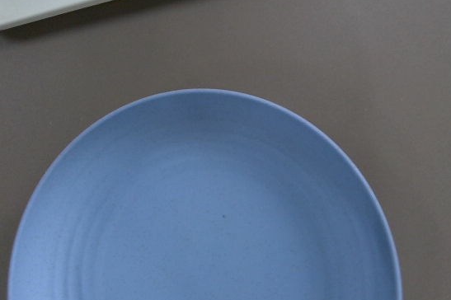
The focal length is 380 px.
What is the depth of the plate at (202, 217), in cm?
22.1
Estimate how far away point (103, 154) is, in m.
0.239
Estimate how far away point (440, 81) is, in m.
0.238
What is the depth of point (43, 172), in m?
0.264
